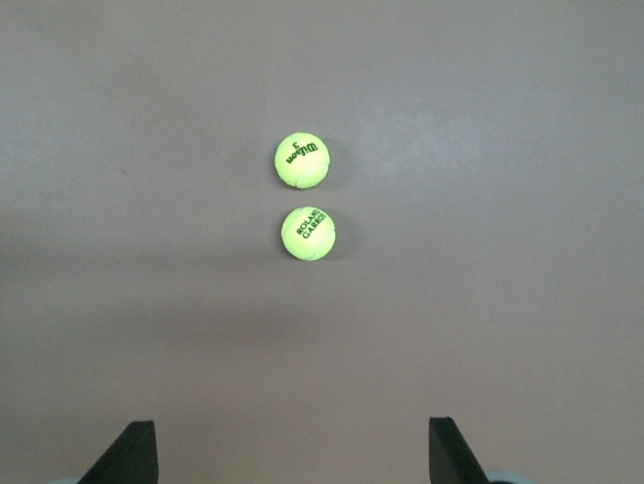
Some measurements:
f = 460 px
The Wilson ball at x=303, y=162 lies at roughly 22.2 in from the camera.
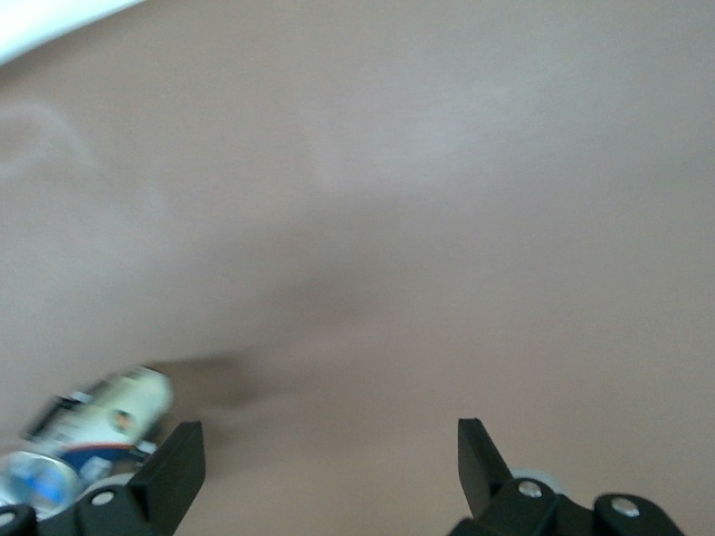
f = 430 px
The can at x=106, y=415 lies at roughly 19.4 in from the camera.
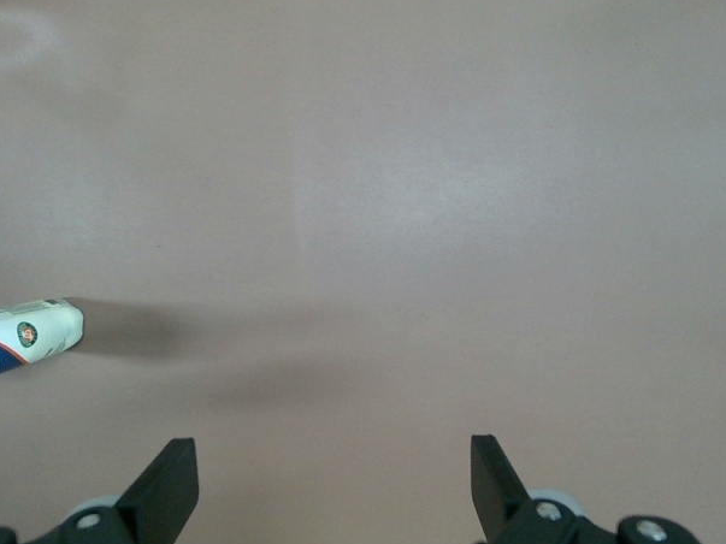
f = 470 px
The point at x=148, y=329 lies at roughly 25.2 in from the camera.
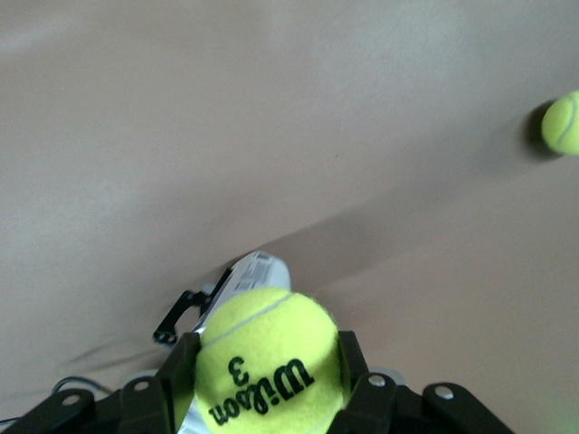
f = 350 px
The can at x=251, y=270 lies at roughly 13.9 in from the camera.
